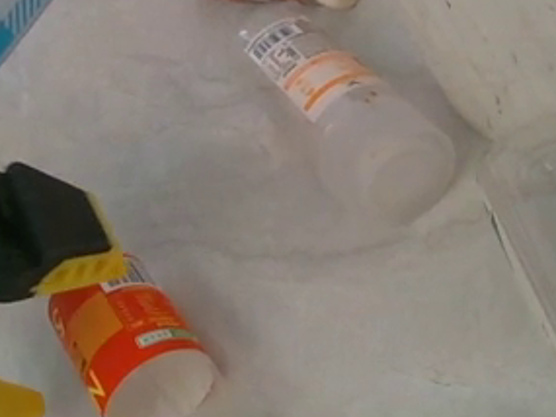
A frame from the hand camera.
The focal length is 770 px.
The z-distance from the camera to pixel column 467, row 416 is 32.6 cm.
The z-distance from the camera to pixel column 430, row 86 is 43.2 cm.
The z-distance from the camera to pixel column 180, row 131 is 51.0 cm.
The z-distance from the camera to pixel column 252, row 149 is 47.0 cm.
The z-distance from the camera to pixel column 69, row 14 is 67.9 cm.
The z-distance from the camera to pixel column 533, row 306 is 33.7 cm.
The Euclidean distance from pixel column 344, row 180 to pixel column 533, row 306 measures 10.0 cm.
